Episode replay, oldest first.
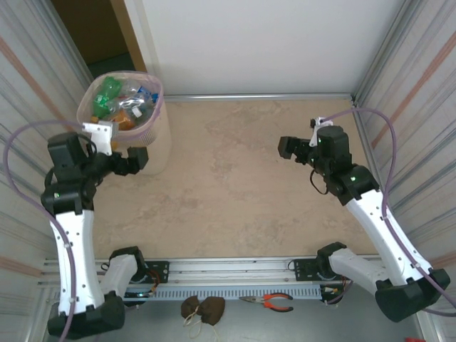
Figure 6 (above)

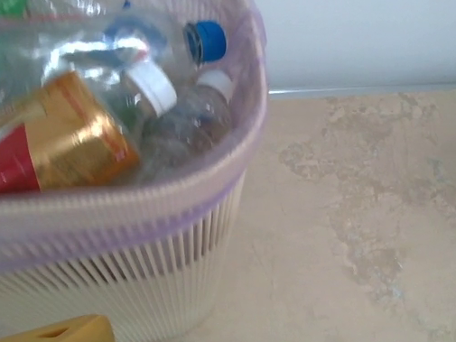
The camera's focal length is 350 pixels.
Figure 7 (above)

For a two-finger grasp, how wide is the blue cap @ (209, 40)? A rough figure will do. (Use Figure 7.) about 30 millimetres
